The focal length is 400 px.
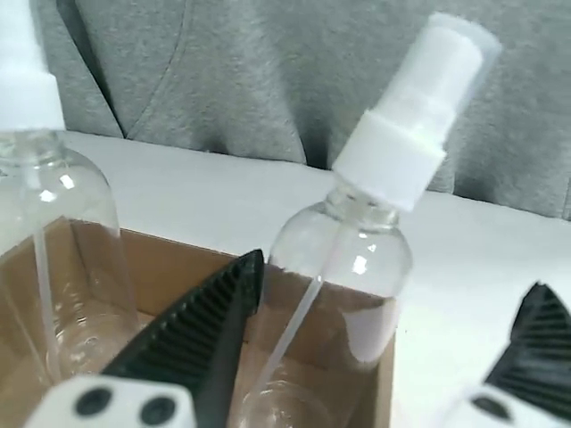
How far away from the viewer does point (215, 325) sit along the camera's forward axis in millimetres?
101

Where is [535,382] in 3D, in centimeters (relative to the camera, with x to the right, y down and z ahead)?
(4.8, 3.3, 7.9)

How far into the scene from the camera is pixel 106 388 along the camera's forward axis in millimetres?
74

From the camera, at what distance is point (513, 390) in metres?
0.078

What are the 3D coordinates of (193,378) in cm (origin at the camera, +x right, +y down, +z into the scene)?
(-2.1, 3.5, 8.5)

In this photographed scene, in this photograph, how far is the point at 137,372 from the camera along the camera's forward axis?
0.083m

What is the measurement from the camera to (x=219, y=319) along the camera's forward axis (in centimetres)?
10.2

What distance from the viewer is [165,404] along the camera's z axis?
7.2cm

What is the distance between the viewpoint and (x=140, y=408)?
71 mm

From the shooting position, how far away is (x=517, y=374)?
0.268ft

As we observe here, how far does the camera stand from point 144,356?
86 mm
